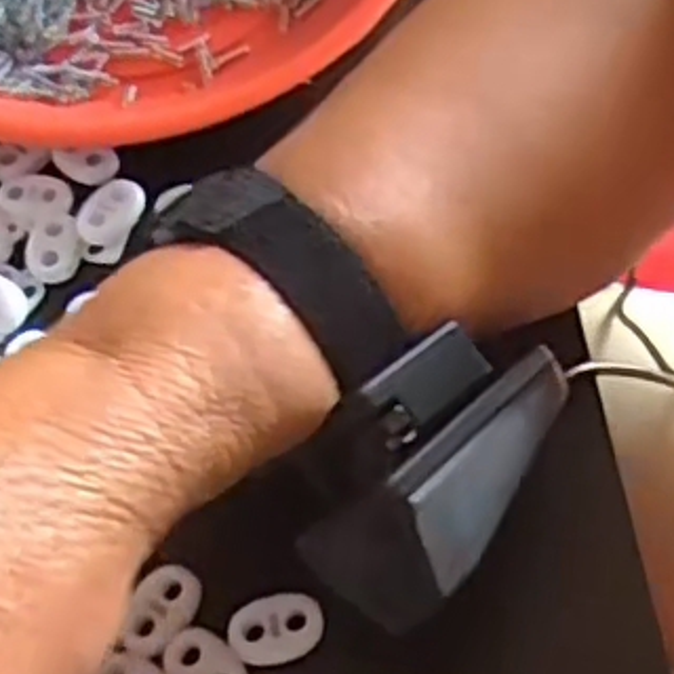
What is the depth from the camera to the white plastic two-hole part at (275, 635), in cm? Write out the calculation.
Edge pixels: (227, 630), (323, 630)
True size across the line of sight ~ 2.3 cm
Size in the image = 323 - 227 = 96 px
Focal length ~ 1190 px
Distance from the camera = focal length * true size / size in the image = 1190 * 2.3 / 96 = 28.5 cm
